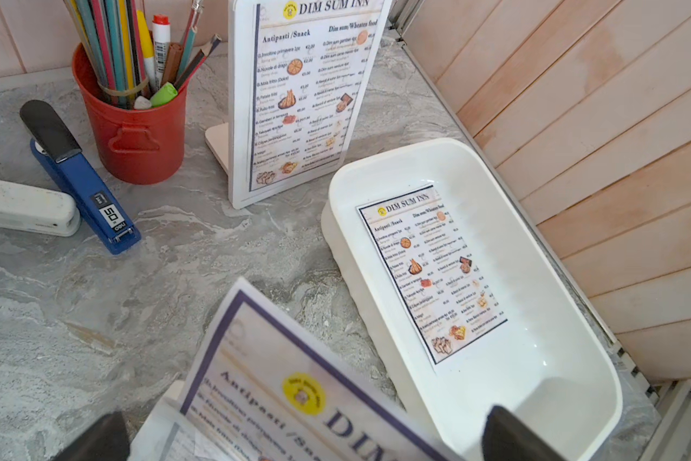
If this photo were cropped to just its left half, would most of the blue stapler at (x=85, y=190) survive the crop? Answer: Yes.
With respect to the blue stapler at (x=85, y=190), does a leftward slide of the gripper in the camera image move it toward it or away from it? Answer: Toward it.
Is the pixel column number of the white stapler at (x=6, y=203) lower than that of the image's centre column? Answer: Yes.
